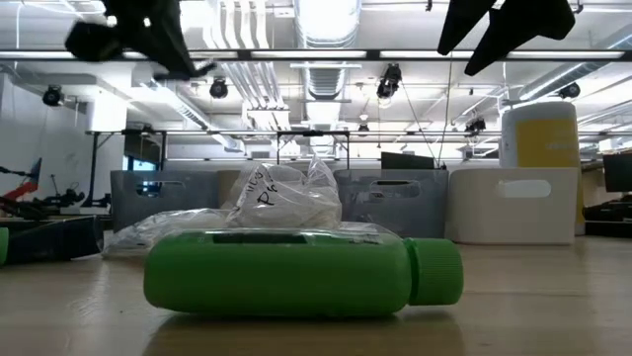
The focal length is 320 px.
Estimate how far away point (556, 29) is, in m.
0.318
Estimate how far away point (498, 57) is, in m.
0.327
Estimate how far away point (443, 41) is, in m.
0.303
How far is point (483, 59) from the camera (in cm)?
33.0
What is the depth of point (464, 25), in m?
0.284
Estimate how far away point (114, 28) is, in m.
0.365
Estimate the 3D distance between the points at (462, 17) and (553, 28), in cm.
11.1
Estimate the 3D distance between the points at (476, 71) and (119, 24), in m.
0.396
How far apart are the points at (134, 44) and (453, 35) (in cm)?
34.3
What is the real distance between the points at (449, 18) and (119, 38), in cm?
35.8
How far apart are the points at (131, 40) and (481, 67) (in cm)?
38.4
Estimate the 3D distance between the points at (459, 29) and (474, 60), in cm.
6.3
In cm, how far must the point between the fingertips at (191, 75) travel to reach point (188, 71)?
1.0
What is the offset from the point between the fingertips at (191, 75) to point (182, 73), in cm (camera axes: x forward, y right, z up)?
-0.8, -0.8, 0.0
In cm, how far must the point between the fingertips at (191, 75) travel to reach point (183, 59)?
2.4
